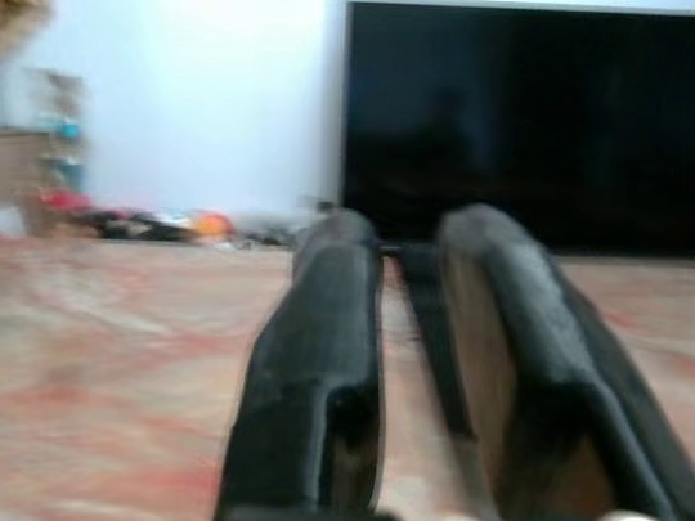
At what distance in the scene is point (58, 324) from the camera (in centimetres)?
54.9

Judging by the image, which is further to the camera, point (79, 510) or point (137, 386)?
point (137, 386)

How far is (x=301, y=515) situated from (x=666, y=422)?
1.96 inches

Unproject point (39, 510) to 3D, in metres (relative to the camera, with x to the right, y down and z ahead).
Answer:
(-0.177, 0.143, 0.295)

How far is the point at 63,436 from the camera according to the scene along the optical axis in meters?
0.363

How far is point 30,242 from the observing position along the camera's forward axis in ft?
2.949

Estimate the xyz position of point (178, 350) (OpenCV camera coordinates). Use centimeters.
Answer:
(-16.6, 8.8, 50.4)

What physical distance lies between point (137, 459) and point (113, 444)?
1.09 inches

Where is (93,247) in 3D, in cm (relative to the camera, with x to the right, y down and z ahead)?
(-44.2, -2.2, 88.5)

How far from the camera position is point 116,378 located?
446 mm

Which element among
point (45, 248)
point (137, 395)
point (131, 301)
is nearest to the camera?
point (137, 395)

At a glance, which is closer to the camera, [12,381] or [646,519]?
[646,519]

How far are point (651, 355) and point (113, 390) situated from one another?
0.526 meters

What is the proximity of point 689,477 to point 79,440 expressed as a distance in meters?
0.390

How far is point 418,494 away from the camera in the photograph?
32.6 cm

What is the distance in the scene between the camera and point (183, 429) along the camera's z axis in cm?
38.1

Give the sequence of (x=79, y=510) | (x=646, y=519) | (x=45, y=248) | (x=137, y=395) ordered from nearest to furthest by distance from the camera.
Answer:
(x=646, y=519) < (x=79, y=510) < (x=137, y=395) < (x=45, y=248)

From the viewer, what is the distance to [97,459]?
0.341 meters

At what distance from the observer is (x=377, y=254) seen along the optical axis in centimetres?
8.9

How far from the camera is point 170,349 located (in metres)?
0.506

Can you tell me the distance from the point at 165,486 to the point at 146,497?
13 mm

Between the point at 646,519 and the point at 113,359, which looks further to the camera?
the point at 113,359

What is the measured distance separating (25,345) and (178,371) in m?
0.168
